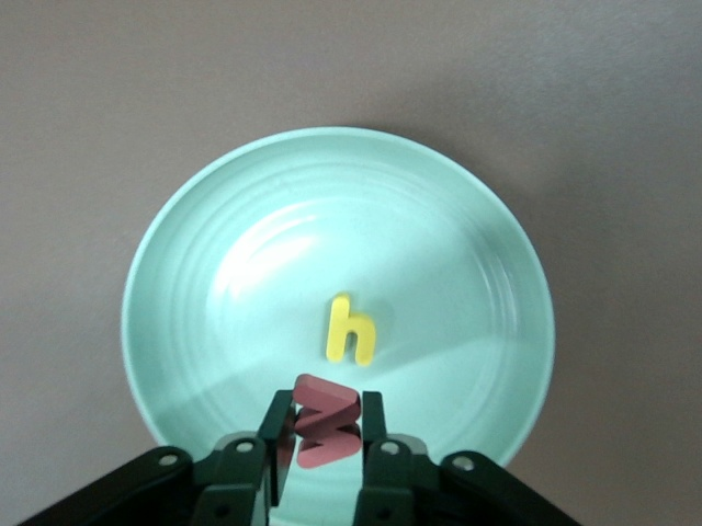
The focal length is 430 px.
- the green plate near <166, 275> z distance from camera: 20.4 cm
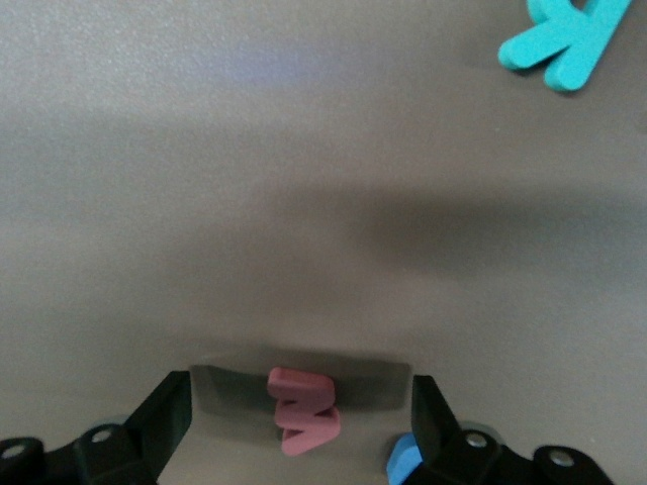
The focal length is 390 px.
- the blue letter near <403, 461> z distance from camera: 15.3 cm
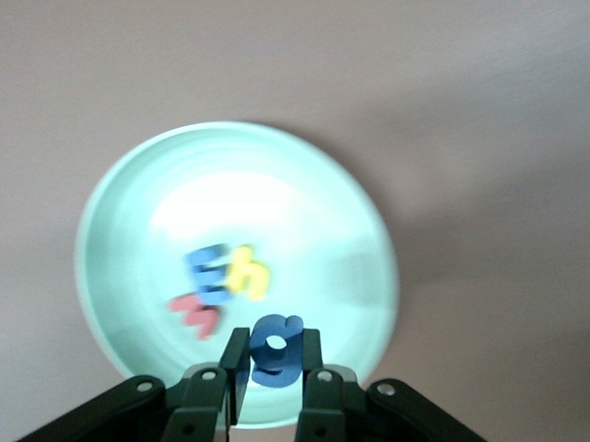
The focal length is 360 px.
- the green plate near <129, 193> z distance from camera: 23.0 cm
